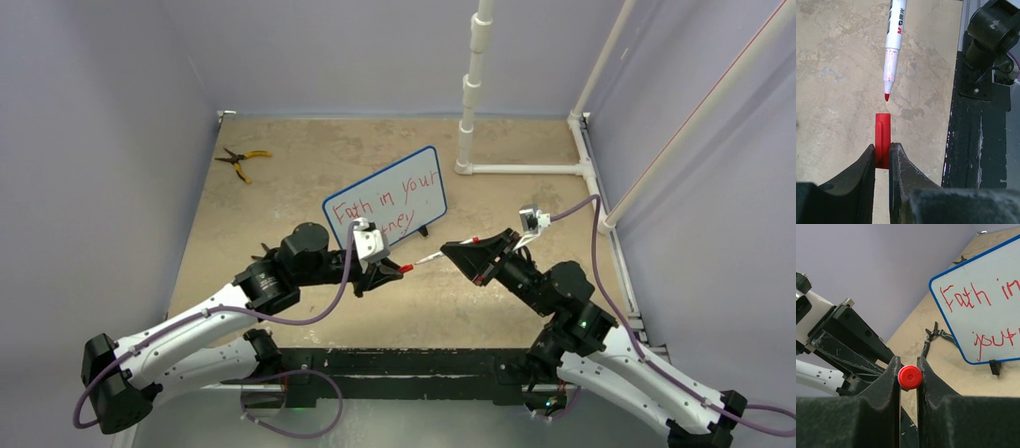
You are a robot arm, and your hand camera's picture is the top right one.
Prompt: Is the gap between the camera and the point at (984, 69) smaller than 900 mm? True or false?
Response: True

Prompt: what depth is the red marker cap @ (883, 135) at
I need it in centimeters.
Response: 13.6 cm

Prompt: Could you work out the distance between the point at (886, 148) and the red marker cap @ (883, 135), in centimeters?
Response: 0.9 cm

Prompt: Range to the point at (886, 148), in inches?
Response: 5.3 in

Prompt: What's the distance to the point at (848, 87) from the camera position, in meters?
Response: 0.415 m

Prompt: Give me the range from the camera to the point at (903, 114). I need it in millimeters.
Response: 401 mm

